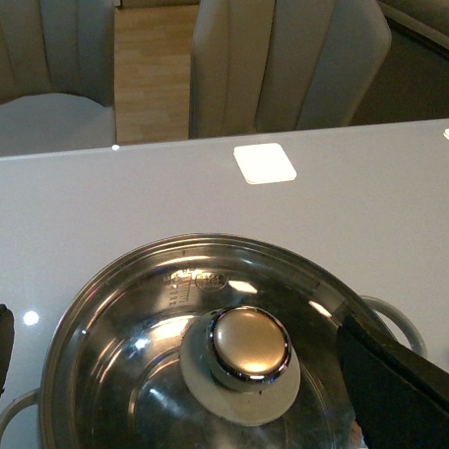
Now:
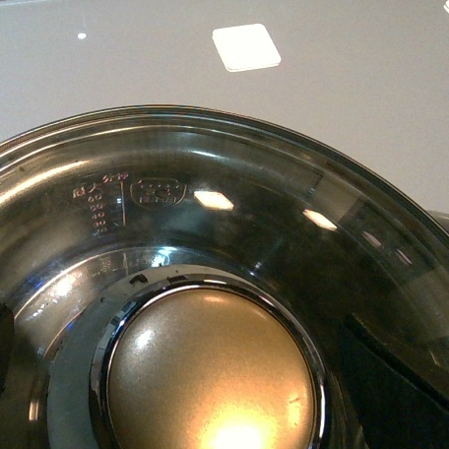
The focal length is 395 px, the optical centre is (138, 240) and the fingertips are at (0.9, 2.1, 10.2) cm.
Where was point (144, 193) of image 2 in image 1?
[202, 281]
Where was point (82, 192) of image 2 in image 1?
[168, 279]
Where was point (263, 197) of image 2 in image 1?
[271, 282]
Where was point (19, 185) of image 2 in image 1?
[139, 273]
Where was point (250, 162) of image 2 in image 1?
[264, 265]
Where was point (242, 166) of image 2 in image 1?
[260, 267]
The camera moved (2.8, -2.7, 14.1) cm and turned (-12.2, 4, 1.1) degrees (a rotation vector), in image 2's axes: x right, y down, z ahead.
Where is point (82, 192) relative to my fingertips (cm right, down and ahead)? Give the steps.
Same point in image 1: (168, 279)
Lens distortion: small
Without the rotation = (168, 279) rotated by (12.2, -4, -1.1) degrees = (140, 194)
Disparity in x = 140 - 82 = 58 px
Pixels from centre = 140 - 138 = 2 px
Depth = (focal length × move right - pixels from centre × move ahead) / disparity = (395 × 2.8 - 2 × 14.1) / 58 = (1106 - 28.2) / 58 = 1077.8 / 58 = 18.6 cm
Right of the camera = (x - centre x) × depth / focal length = (82 - 138) × 18.6 / 395 = -2.6 cm
Down from the camera = (y - centre y) × depth / focal length = (192 - 240) × 18.6 / 395 = -2.3 cm
From the fingertips = (right, down, depth) - fingertips = (-2.6, -2.3, 18.6) - (0.9, 2.1, 10.2) = (-3.5, -4.4, 8.4) cm
Between the fingers? no
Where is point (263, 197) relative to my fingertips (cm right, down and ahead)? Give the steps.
Same point in image 1: (271, 282)
Lens distortion: too large to triangulate
Depth by eye ≈ 17.8 cm
Right of the camera = (x - centre x) × depth / focal length = (263 - 138) × 17.8 / 395 = 5.6 cm
Down from the camera = (y - centre y) × depth / focal length = (197 - 240) × 17.8 / 395 = -1.9 cm
From the fingertips = (right, down, depth) - fingertips = (5.6, -1.9, 17.8) - (0.9, 2.1, 10.2) = (4.7, -4.0, 7.6) cm
Between the fingers? no
